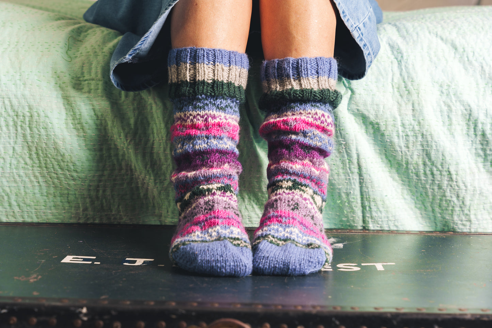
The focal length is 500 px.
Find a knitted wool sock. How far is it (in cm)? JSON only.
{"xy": [208, 160], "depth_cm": 61.8}
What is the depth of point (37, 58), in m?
0.758
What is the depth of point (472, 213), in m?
0.768
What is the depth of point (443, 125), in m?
0.761
